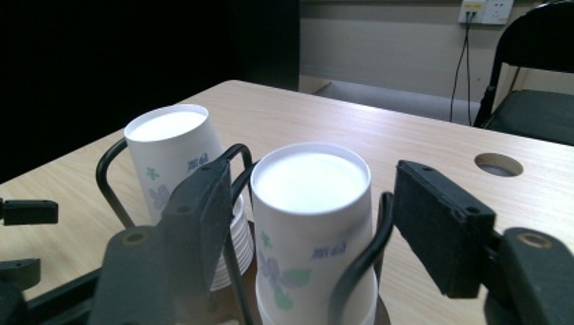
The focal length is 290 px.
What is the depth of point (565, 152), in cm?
35.8
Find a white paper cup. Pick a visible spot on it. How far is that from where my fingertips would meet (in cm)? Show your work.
Where the fingertips would meet: pixel (309, 184), depth ≈ 11.2 cm
White paper cup: pixel (169, 136), depth ≈ 17.0 cm
Ahead = object depth - fingertip depth = 17.0 - 11.2 = 5.8 cm
Right of the fingertips ≈ -7.6 cm
Down from the fingertips ≈ -2.4 cm
Distance = √(ahead² + right² + down²) = √(5.8² + (-7.6)² + (-2.4)²) = 9.9 cm
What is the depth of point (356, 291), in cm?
14.1
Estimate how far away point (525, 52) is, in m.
0.726
